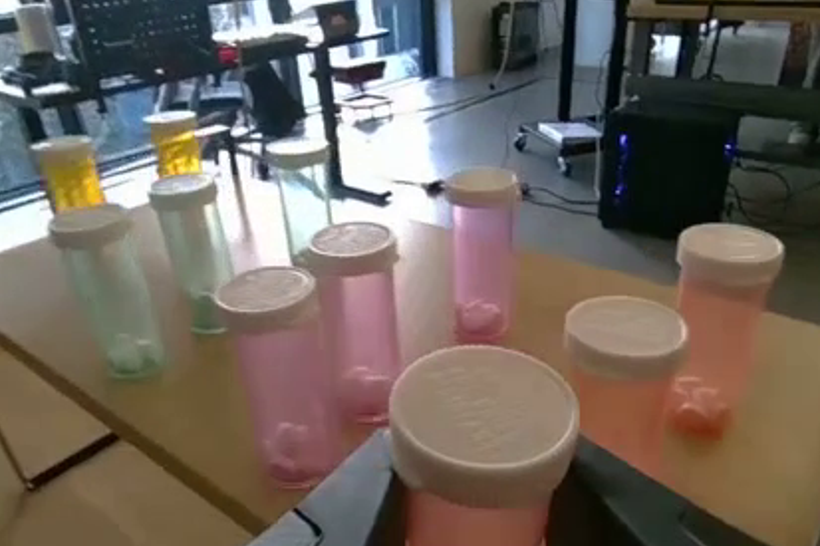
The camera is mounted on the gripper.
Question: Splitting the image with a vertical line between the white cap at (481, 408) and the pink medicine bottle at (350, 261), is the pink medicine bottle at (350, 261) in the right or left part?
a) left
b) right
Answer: a)

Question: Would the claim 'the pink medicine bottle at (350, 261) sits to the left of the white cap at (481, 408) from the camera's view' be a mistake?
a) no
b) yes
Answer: a)

